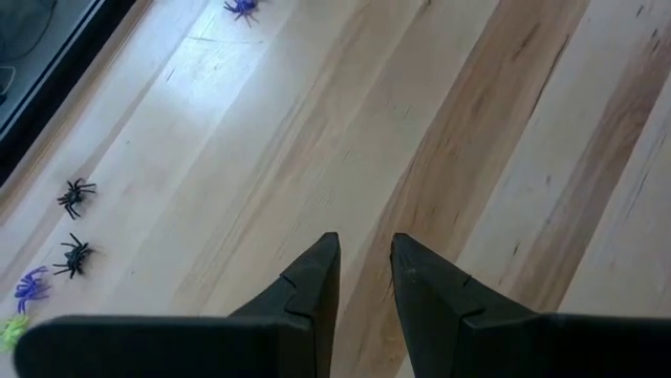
(1) Give the coordinates of the black spider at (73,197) relative to where the fingertips meet when the gripper is closed, in inches, camera axes x right, y down, z forward.
Solution: (-8.5, -0.6, 6.0)
(2) Tell me where the purple spider trinket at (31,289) is, measured from the fingertips: x, y, z in inches, camera axes x right, y down, z forward.
Solution: (-9.2, 2.0, 5.3)
